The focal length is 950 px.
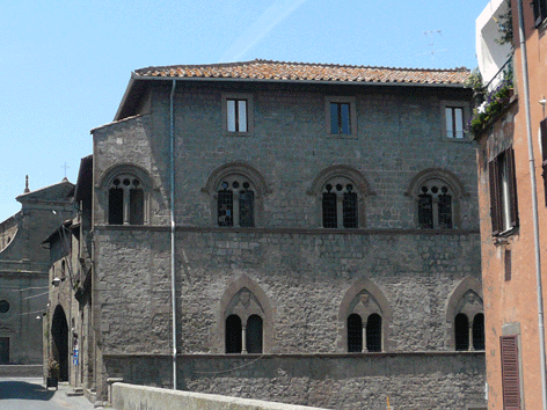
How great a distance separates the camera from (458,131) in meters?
37.3

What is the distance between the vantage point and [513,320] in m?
16.9

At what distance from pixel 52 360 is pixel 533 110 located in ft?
129

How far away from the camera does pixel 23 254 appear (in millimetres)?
73562

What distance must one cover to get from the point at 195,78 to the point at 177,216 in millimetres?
4990

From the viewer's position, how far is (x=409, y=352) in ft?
115

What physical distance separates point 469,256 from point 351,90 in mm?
7675

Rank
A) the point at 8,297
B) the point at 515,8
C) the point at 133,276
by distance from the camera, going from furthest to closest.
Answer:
1. the point at 8,297
2. the point at 133,276
3. the point at 515,8

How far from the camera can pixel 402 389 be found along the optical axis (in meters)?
34.9

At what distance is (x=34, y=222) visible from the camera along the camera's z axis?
75158 mm

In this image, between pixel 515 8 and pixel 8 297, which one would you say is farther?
pixel 8 297

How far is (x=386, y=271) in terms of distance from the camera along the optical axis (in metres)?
35.6

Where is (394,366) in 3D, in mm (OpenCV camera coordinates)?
(4393, 5890, 34976)

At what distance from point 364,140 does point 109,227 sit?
33.4 ft

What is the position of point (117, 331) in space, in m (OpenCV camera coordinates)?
(-5.39, 4.39, 32.71)

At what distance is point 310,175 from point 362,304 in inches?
201

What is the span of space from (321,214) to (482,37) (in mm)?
15780

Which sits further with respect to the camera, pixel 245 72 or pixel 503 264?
pixel 245 72

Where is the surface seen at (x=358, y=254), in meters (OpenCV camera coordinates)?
(3.13, 1.82, 35.43)

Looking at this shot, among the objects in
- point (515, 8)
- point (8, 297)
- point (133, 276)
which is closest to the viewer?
point (515, 8)

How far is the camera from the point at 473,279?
3621 centimetres

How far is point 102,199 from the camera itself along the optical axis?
33572 mm

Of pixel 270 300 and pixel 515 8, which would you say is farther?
pixel 270 300
